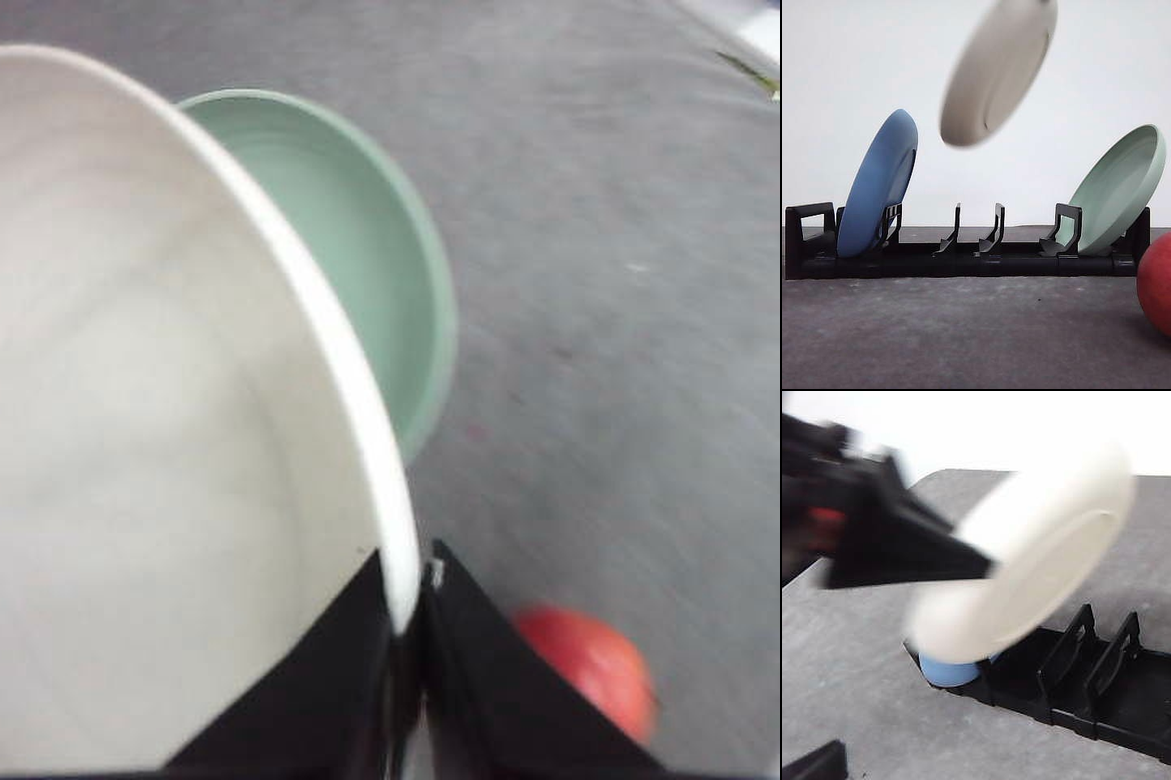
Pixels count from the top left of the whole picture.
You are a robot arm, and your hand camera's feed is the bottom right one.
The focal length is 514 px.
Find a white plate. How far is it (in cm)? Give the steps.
Location: (1033, 554)
Edge pixels: (921, 651), (1124, 449)
Size in pixels = sqrt((1124 - 921)**2 + (651 - 449)**2) = 286 px
Actual size ~ 18.8 cm
Depth = focal length * actual size / size in pixels = 514 * 18.8 / 286 = 33.8 cm
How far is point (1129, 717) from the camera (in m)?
0.509
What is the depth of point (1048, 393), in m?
0.846
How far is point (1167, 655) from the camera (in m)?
0.541
